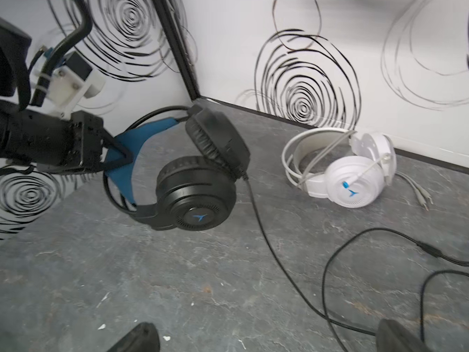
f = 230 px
Prompt: If a scanner moves across this frame right to left, which of the black headphones @ (195, 189) or the white headphones @ (352, 182) gets scanned earlier?
a: the black headphones
b: the white headphones
Response: b

Prompt: If the arm drove the camera straight at either of the white headphones @ (352, 182) or the black headphones @ (195, 189) at the same speed, which would leave more time to stop before impact?
a: the white headphones
b: the black headphones
Response: a

Prompt: Would sliding the white headphones @ (352, 182) rightward in the image start closing the horizontal gap to the black headphones @ (195, 189)?
a: yes
b: no
Response: b

